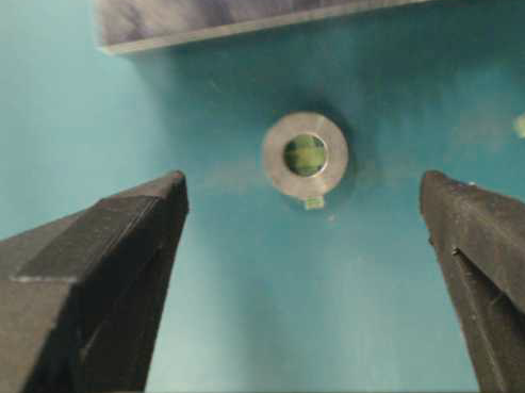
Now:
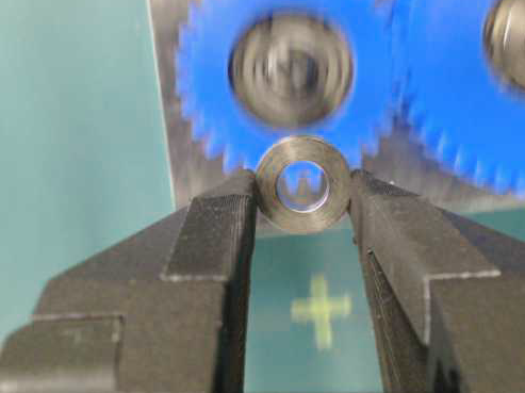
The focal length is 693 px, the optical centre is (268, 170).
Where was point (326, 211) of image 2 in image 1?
moved
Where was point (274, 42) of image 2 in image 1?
out of view
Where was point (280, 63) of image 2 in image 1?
out of view
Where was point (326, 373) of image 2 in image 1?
[325, 246]
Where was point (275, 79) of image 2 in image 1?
out of view
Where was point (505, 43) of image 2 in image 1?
out of view
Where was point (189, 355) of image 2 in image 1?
on the gripper
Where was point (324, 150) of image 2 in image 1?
moved
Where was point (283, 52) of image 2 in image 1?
out of view
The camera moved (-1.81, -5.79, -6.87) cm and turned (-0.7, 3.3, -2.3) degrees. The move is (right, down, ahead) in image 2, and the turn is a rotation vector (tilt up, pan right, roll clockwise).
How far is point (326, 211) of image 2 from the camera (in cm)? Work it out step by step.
In image 1: it moved, so can't triangulate
Depth by eye ≈ 16.3 cm
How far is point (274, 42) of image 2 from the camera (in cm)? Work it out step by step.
In image 1: out of view, so can't triangulate
Depth by eye ≈ 18.7 cm
